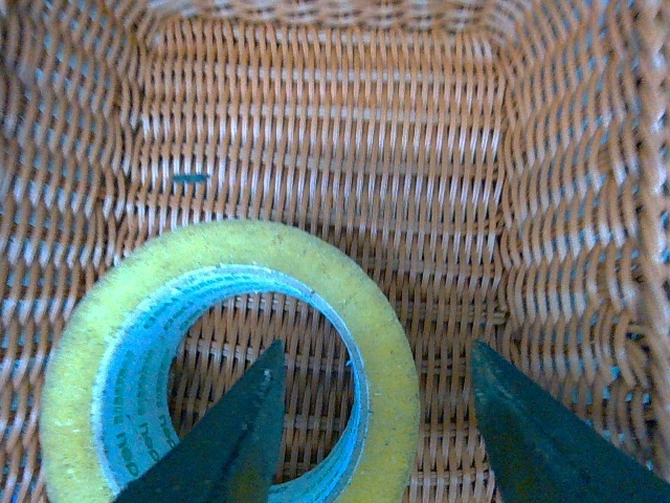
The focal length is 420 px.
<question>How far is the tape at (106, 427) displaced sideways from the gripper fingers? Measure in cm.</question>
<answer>left by 7</answer>
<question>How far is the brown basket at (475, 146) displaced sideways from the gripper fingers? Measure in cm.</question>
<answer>right by 5</answer>
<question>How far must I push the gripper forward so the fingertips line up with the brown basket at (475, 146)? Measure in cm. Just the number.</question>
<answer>11</answer>
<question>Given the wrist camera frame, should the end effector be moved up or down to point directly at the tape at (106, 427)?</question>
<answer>down</answer>
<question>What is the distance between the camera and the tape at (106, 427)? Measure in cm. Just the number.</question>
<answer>12</answer>
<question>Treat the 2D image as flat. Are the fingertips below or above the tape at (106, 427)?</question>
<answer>above</answer>
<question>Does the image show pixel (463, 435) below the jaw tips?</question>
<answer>yes</answer>
